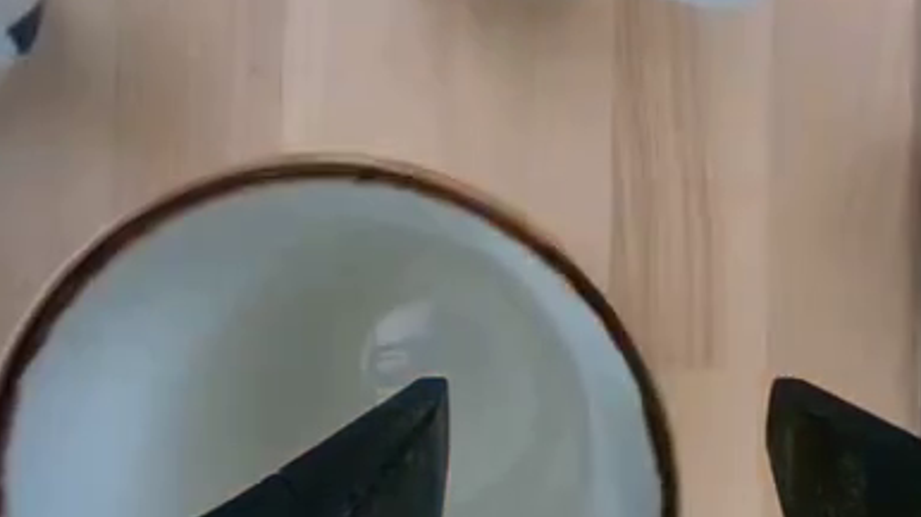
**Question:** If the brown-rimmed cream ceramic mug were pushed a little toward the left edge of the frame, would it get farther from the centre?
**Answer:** yes

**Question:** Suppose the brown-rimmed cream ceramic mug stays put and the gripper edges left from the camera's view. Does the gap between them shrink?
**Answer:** yes

